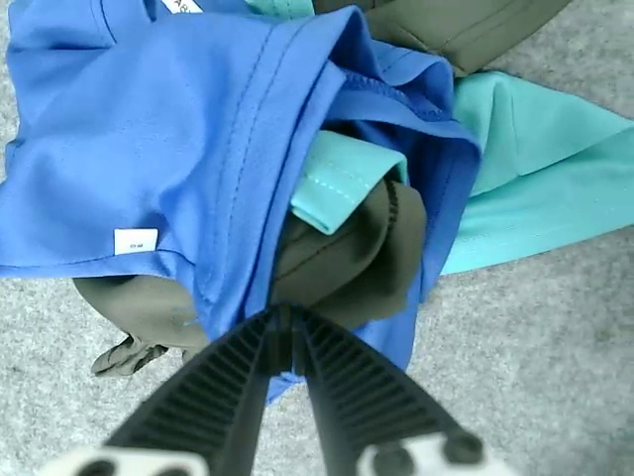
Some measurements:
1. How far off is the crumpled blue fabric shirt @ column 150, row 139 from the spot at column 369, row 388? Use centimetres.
Approx. 9.4 cm.
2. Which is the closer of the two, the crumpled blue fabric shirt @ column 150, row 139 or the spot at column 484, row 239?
The crumpled blue fabric shirt @ column 150, row 139.
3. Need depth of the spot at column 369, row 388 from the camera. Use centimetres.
Approx. 9.2 cm.
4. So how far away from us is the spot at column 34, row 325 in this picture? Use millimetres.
Approx. 232 mm.
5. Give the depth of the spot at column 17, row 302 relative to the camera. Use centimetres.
Approx. 22.8 cm.
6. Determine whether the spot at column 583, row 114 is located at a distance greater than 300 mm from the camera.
No.
